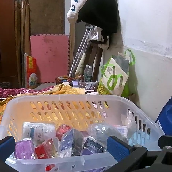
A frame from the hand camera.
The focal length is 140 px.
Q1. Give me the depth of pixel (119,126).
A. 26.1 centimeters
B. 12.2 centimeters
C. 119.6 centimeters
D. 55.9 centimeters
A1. A. 26.1 centimeters

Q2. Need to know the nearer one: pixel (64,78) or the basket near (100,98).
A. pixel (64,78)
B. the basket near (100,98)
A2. B. the basket near (100,98)

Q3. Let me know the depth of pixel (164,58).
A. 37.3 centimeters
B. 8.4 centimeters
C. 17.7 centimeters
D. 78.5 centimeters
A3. D. 78.5 centimeters

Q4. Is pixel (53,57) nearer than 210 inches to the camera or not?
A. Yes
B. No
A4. A. Yes

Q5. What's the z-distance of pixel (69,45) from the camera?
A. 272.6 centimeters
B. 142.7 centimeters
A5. A. 272.6 centimeters

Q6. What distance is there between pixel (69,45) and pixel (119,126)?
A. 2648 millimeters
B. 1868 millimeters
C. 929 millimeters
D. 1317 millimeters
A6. A. 2648 millimeters

